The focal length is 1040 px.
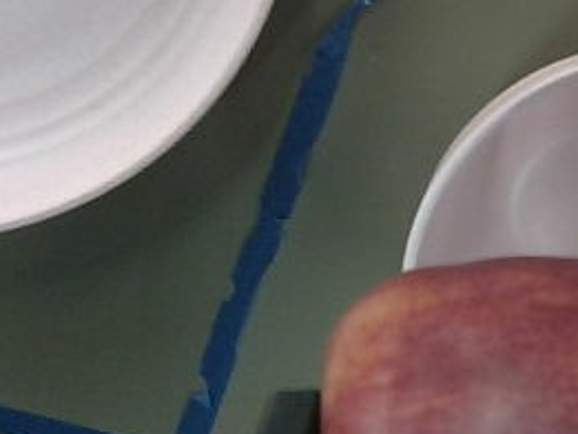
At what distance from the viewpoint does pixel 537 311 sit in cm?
13.9

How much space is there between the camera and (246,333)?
0.316 m

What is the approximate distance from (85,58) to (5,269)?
0.230 ft

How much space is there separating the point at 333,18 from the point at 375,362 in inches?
6.01

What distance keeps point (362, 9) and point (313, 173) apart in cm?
4.9

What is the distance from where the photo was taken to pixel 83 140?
278mm

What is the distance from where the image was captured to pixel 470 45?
0.911 feet

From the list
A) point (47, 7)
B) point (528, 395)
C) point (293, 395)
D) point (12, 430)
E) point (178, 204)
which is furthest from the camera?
point (12, 430)

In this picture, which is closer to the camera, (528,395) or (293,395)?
(528,395)

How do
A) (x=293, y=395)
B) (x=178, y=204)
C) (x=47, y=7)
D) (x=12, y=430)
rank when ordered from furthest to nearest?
(x=12, y=430), (x=178, y=204), (x=47, y=7), (x=293, y=395)

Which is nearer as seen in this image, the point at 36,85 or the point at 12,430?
the point at 36,85

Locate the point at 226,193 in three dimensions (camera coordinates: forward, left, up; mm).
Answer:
(299, 17, 7)

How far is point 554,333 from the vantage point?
0.445 ft

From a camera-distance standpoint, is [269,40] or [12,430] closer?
[269,40]

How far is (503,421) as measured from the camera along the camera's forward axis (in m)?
0.130

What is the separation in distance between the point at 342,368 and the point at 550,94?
140 mm

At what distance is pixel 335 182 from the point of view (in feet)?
0.970

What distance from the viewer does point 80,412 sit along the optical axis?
0.330 metres

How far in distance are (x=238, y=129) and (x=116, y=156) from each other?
0.036m

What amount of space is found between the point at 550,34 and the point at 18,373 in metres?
0.184

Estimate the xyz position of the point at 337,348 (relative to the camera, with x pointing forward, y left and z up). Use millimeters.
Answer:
(153, -7, -19)

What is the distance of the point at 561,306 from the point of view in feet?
0.457

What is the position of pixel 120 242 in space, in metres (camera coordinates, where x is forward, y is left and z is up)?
(0.307, 0.047, -0.007)
